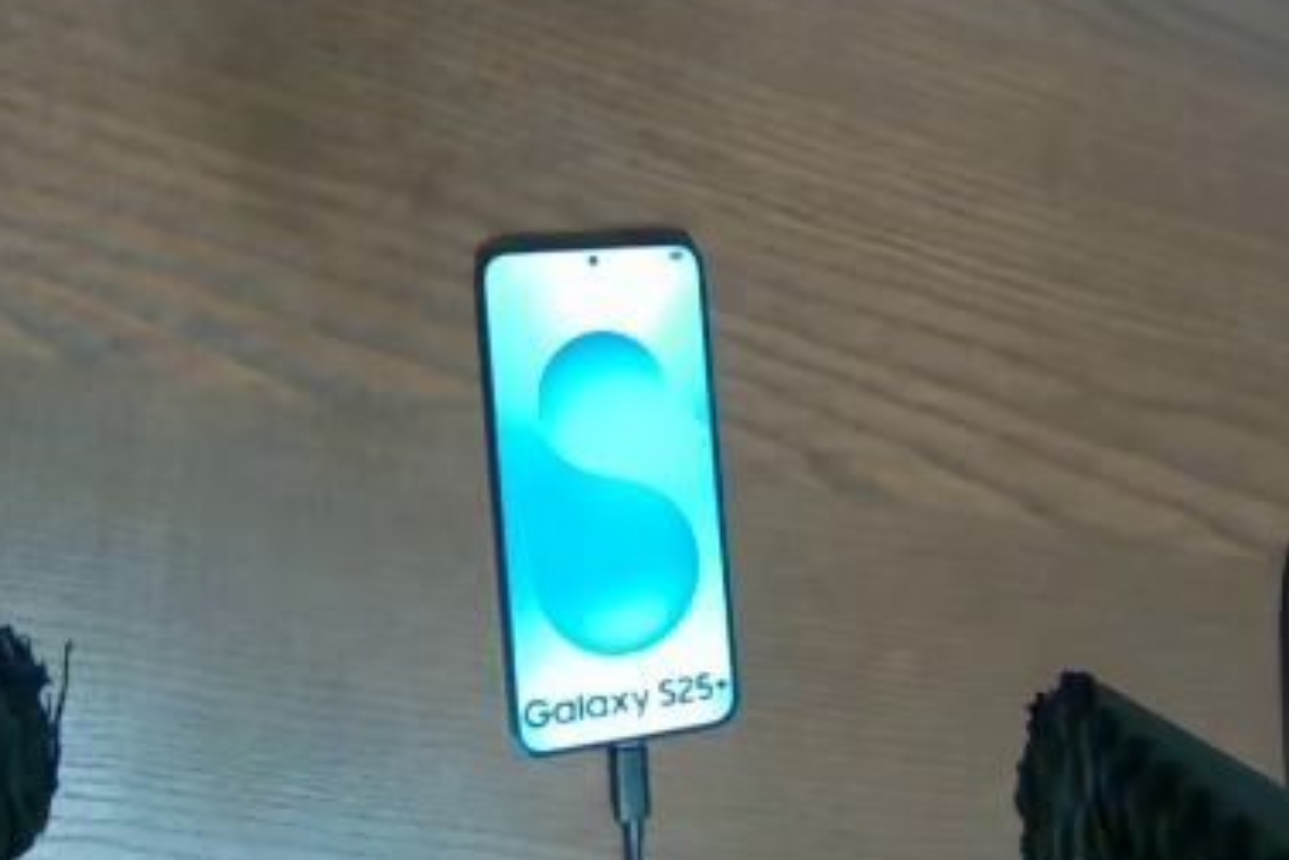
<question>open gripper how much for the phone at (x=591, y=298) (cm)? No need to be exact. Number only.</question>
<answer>8</answer>
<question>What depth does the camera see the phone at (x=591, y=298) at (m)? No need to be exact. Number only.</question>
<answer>0.35</answer>
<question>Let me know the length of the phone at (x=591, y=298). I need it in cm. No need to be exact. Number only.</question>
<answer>16</answer>
